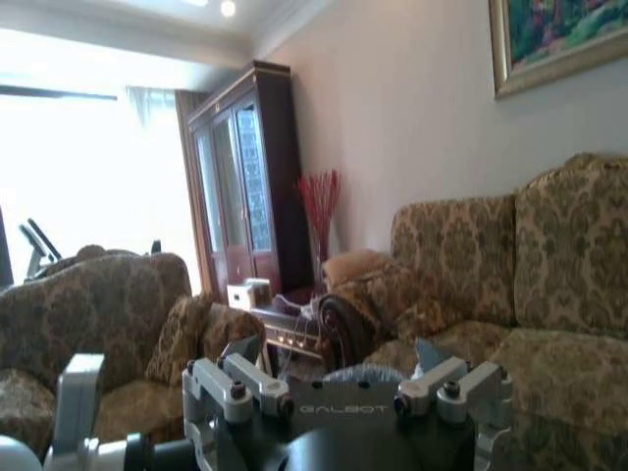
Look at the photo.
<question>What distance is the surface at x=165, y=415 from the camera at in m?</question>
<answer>1.43</answer>
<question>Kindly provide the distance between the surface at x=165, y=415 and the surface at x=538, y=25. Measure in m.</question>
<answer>2.39</answer>
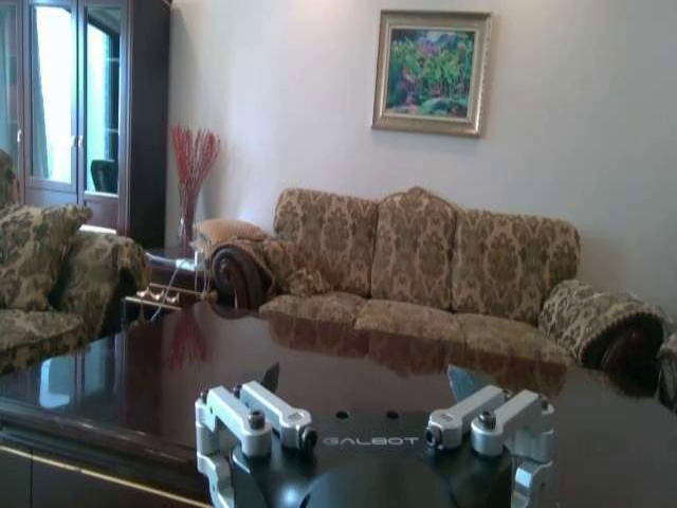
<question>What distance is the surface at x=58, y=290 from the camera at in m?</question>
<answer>1.46</answer>
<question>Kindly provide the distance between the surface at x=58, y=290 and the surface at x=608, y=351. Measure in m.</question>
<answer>2.45</answer>
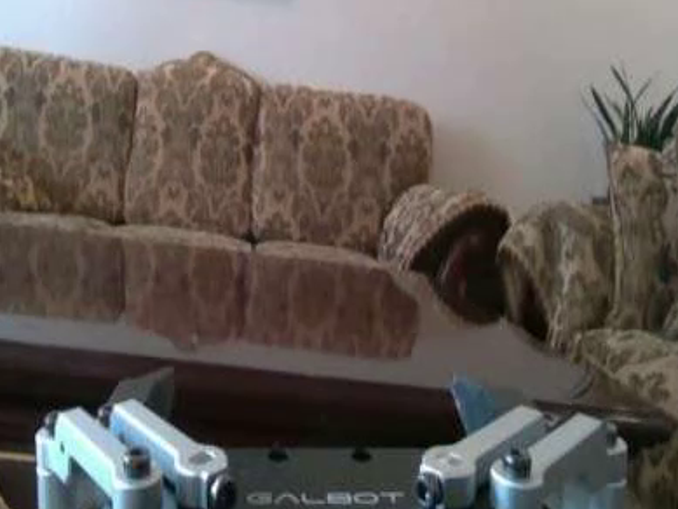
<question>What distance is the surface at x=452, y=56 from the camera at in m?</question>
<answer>2.78</answer>
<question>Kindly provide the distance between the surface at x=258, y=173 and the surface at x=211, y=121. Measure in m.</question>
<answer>0.26</answer>
